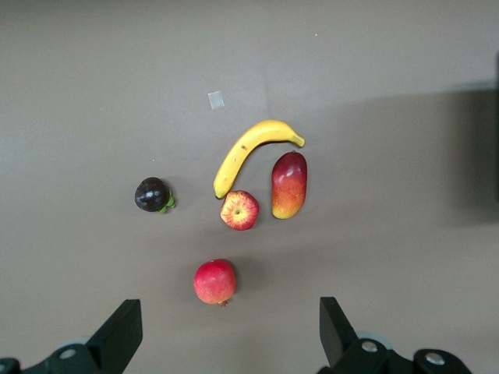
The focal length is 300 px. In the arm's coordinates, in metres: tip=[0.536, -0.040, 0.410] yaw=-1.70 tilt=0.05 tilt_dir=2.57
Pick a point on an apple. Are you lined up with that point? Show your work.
Apple: at (239, 209)
Going straight down, the gripper lands at: (250, 198)
Gap right in the image ≈ -0.019 m
Gap up in the image ≈ -0.018 m
Image right, in the arm's axes = (cos(yaw), sin(yaw)) = (cos(-1.70), sin(-1.70)) = (-0.129, -0.992)
Image up, in the arm's axes = (-sin(yaw), cos(yaw)) = (0.992, -0.129)
Move = gap right × image right + gap up × image up = -0.019 × (-0.129, -0.992) + (-0.018) × (0.992, -0.129) = (-0.015, 0.021) m
Target = tip + move = (0.536, -0.040) + (-0.015, 0.021) = (0.521, -0.019) m
Length of the move = √((-0.015)² + 0.021²) = 0.026 m
Lined up (within 0.02 m)? 0.026 ≥ 0.02, so no
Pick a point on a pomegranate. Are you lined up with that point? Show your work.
Pomegranate: at (214, 276)
Going straight down, the gripper lands at: (250, 198)
Gap right in the image ≈ -0.068 m
Gap up in the image ≈ -0.139 m
Image right, in the arm's axes = (cos(yaw), sin(yaw)) = (cos(-1.70), sin(-1.70)) = (-0.129, -0.992)
Image up, in the arm's axes = (-sin(yaw), cos(yaw)) = (0.992, -0.129)
Move = gap right × image right + gap up × image up = -0.068 × (-0.129, -0.992) + (-0.139) × (0.992, -0.129) = (-0.129, 0.085) m
Target = tip + move = (0.536, -0.040) + (-0.129, 0.085) = (0.407, 0.045) m
Length of the move = √((-0.129)² + 0.085²) = 0.154 m
Lined up (within 0.02 m)? 0.154 ≥ 0.02, so no
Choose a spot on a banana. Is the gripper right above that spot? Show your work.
Banana: at (270, 130)
Going straight down, the gripper lands at: (250, 198)
Gap right in the image ≈ 0.038 m
Gap up in the image ≈ 0.118 m
Image right, in the arm's axes = (cos(yaw), sin(yaw)) = (cos(-1.70), sin(-1.70)) = (-0.129, -0.992)
Image up, in the arm's axes = (-sin(yaw), cos(yaw)) = (0.992, -0.129)
Move = gap right × image right + gap up × image up = 0.038 × (-0.129, -0.992) + 0.118 × (0.992, -0.129) = (0.112, -0.053) m
Target = tip + move = (0.536, -0.040) + (0.112, -0.053) = (0.648, -0.093) m
Length of the move = √(0.112² + (-0.053)²) = 0.124 m
Lined up (within 0.02 m)? 0.124 ≥ 0.02, so no
